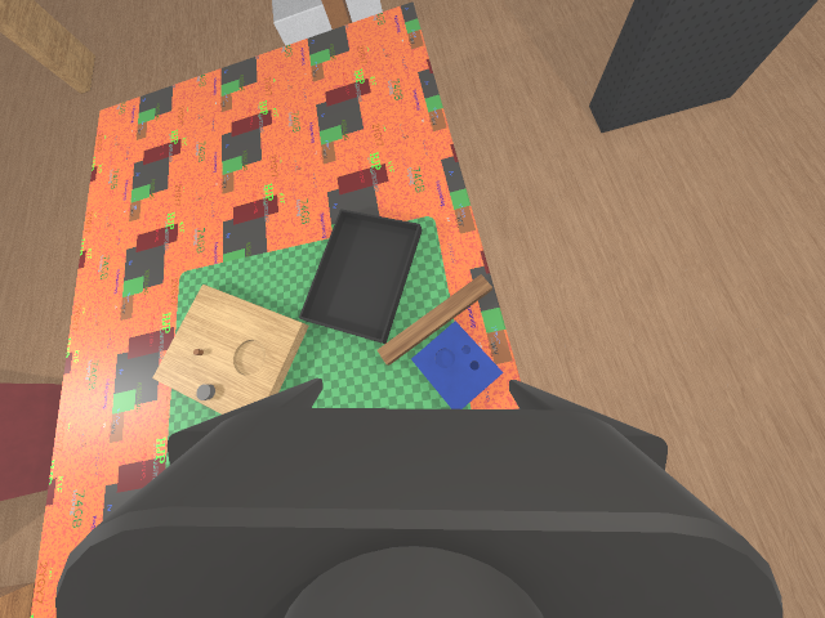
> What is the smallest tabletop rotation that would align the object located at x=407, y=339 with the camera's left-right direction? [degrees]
35 deg
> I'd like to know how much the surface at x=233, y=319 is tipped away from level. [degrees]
0 deg
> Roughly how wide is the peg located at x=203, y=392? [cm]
2.2 centimeters
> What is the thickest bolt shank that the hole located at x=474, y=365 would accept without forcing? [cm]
1.2 centimeters
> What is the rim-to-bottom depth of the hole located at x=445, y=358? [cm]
0.4 centimeters
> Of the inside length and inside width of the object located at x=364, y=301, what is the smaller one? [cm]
12.6 centimeters
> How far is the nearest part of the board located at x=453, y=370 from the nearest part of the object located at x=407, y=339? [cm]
0.7 centimeters
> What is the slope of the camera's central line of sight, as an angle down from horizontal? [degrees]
72 deg
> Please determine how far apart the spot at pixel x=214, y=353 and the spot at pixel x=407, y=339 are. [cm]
29.1 centimeters
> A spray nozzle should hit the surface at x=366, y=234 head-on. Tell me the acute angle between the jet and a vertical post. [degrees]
0 deg
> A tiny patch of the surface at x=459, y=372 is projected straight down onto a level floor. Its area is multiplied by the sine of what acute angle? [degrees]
90 deg
